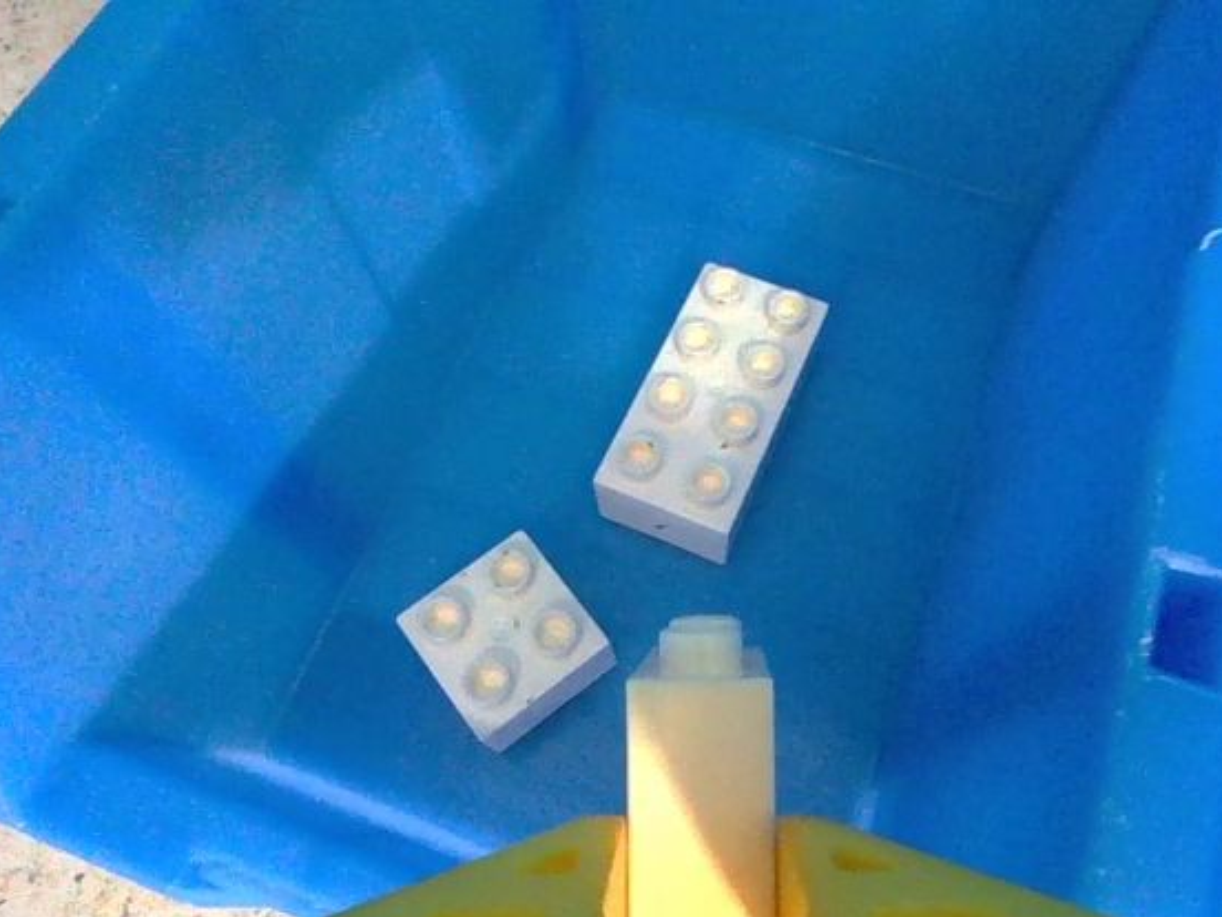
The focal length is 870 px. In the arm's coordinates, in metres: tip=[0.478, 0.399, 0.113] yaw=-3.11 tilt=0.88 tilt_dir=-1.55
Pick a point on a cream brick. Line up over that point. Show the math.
Cream brick: at (700, 765)
Where the gripper would land: (702, 862)
Gap right in the image ≈ 0.000 m
Gap up in the image ≈ 0.009 m
Image right, in the arm's axes = (cos(yaw), sin(yaw)) = (cos(-3.11), sin(-3.11)) = (-1.000, -0.032)
Image up, in the arm's axes = (-sin(yaw), cos(yaw)) = (0.032, -1.000)
Move = gap right · image right + gap up · image up = 0.000 · (-1.000, -0.032) + 0.009 · (0.032, -1.000) = (0.000, -0.009) m
Goal = tip + move = (0.478, 0.399) + (0.000, -0.009) = (0.478, 0.390) m
Length of the move = √(0.000² + (-0.009)²) = 0.009 m
Lined up before moving (within 0.02 m)? 0.009 < 0.02, so yes
